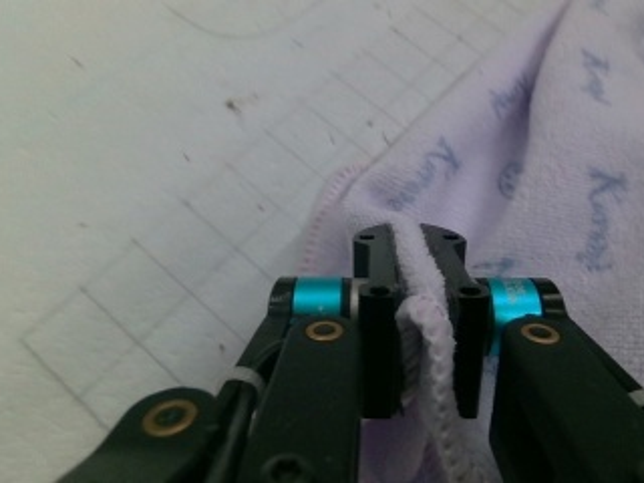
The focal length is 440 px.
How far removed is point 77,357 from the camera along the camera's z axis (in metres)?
0.128

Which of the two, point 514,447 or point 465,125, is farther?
point 465,125

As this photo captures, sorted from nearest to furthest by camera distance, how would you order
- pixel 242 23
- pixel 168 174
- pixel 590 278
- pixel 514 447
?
pixel 514 447 < pixel 590 278 < pixel 168 174 < pixel 242 23

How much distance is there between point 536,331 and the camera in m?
0.070

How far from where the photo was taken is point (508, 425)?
0.067 m

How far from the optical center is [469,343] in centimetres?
7.9

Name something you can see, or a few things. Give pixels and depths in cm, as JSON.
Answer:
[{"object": "gridded mat", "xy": [137, 202], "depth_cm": 14.7}, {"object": "towel", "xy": [580, 172], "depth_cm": 14.8}]

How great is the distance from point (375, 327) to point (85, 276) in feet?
0.319

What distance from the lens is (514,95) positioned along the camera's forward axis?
6.67 inches

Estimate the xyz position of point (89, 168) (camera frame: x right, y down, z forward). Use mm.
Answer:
(-76, -24, 151)

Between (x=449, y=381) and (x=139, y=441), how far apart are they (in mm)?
53

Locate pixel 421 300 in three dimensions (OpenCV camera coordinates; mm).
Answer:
(19, 11, 82)

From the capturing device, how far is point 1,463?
11.7 cm

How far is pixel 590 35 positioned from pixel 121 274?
8.25 inches

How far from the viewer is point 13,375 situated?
125 mm

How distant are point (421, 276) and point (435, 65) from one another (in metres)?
0.131

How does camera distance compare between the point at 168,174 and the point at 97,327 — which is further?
the point at 168,174

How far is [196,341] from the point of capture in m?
0.132
